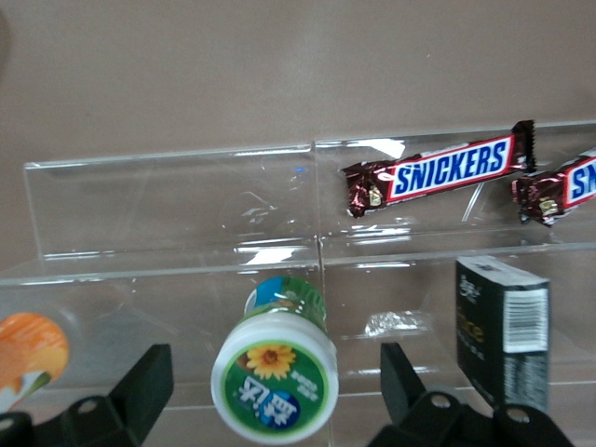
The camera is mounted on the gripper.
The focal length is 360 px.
- viewer distance to point <17, 360>: 199 millimetres.
- lens-to-black box distance: 175 millimetres.
